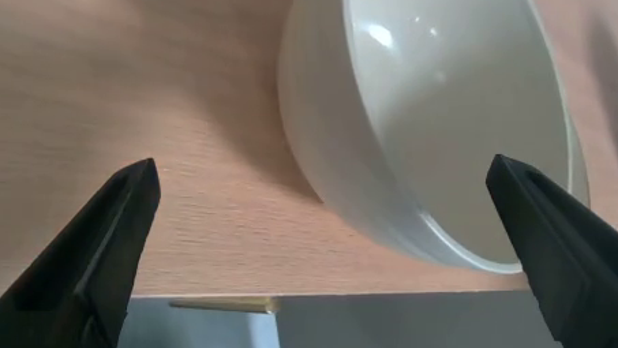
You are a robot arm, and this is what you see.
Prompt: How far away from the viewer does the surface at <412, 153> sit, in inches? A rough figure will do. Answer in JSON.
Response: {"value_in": 9}

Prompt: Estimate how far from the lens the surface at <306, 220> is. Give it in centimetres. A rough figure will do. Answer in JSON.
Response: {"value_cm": 18}

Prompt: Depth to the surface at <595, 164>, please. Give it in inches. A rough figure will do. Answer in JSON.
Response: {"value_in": 18}

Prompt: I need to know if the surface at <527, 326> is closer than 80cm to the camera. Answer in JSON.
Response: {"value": true}

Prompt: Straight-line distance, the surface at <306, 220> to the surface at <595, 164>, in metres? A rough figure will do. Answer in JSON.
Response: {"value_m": 0.41}

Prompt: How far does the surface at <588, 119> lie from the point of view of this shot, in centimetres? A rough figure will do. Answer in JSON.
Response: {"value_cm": 48}

